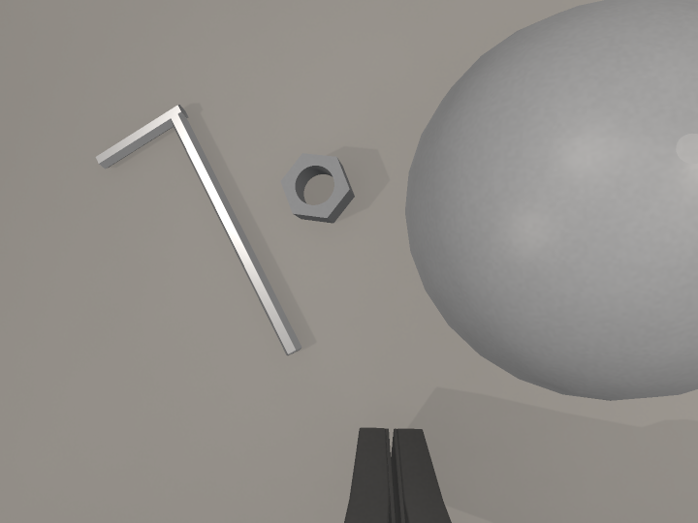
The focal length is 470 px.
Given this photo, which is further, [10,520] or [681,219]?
[10,520]

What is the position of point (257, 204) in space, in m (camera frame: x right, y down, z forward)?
(-0.026, -0.016, 0.131)

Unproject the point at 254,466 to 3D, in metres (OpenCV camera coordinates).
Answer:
(-0.025, 0.055, 0.125)

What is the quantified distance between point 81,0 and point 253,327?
11.8cm

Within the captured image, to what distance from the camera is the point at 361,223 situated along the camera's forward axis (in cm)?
12.6

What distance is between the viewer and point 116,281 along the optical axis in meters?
0.137

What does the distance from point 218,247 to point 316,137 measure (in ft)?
0.136

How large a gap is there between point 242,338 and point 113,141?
7.2 centimetres

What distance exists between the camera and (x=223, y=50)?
5.41 inches

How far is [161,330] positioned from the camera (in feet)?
0.437

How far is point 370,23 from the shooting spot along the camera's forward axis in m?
0.130

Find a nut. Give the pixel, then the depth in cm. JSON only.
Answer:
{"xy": [301, 178], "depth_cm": 12.4}

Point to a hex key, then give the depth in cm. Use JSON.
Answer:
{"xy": [220, 207], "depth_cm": 12.9}

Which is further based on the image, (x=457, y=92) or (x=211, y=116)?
(x=211, y=116)

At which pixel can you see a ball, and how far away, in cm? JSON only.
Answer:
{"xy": [570, 201], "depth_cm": 5.6}

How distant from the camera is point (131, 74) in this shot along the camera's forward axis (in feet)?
0.466

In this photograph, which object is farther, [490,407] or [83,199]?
[83,199]

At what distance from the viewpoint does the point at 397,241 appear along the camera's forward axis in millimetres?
124

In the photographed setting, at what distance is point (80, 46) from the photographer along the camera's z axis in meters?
0.146
